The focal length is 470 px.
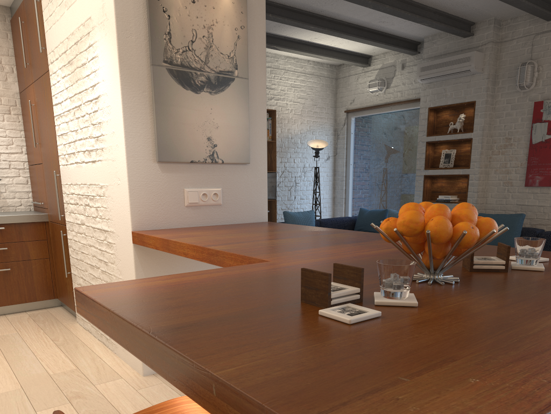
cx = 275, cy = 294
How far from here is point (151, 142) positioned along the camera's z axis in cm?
273

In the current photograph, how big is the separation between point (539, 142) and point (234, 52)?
416 centimetres

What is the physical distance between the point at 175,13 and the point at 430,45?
4.69 metres

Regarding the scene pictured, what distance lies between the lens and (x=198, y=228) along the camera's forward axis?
114 inches

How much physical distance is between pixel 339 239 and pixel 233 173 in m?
1.11

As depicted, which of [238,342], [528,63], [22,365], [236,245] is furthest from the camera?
[528,63]

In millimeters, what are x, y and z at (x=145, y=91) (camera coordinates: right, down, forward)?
(-739, -1149, 2657)

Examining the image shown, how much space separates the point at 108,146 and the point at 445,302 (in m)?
2.43

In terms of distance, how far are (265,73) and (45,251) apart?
272cm

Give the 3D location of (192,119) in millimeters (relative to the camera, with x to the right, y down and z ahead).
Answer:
(-502, -1053, 2833)

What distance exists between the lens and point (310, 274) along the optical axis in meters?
1.08

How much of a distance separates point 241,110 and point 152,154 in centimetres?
68

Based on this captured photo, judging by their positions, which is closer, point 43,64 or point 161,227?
point 161,227

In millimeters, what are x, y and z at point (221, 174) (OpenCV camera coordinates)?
(-348, -778, 3053)

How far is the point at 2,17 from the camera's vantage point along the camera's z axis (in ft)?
14.5

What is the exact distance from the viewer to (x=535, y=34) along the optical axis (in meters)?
5.33

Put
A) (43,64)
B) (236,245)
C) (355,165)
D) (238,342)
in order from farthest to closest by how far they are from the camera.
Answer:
(355,165) > (43,64) > (236,245) > (238,342)

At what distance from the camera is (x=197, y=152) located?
2893 mm

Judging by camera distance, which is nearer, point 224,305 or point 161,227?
point 224,305

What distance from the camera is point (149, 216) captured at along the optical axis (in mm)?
2806

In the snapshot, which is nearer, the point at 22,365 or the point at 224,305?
the point at 224,305

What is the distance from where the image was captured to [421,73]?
611 cm

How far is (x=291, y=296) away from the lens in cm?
117
